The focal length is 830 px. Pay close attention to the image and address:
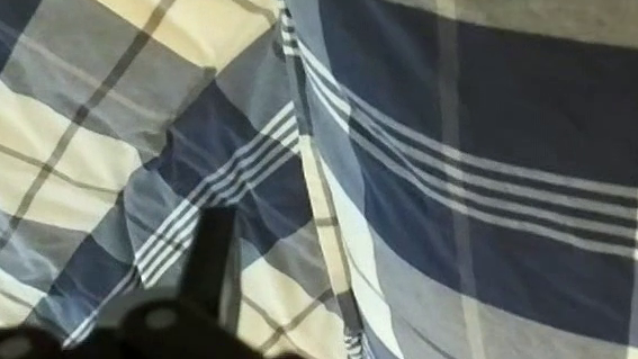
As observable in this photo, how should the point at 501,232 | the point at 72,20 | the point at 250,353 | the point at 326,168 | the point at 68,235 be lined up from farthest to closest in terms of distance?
1. the point at 68,235
2. the point at 72,20
3. the point at 326,168
4. the point at 501,232
5. the point at 250,353

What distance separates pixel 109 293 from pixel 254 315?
172 millimetres

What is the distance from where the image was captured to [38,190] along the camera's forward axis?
0.819 m

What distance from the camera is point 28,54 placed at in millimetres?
676

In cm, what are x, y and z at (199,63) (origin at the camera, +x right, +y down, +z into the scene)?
(-9.4, -9.2, 64.5)

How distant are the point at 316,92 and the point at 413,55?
3.38 inches

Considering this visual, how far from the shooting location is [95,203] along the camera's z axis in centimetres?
82.1

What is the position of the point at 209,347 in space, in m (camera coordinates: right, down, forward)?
(-0.014, 0.022, 0.110)

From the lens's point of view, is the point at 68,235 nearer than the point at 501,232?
No

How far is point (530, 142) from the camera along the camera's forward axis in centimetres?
32.7

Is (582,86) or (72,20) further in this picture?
(72,20)

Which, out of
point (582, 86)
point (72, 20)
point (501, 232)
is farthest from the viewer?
point (72, 20)

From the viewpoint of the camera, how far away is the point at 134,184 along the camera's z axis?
2.575 feet

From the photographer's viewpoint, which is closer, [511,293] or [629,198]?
[629,198]

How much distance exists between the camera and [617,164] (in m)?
0.313

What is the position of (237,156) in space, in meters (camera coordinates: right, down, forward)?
(-0.070, -0.020, 0.706)

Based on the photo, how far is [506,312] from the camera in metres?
0.402

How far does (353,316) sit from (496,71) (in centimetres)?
33.6

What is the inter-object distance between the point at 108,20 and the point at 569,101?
16.52 inches

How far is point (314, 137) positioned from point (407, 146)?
0.286 feet

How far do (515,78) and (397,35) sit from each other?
5.3cm

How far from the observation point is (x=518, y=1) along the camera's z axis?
0.293 m

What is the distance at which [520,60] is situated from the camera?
30.7 cm
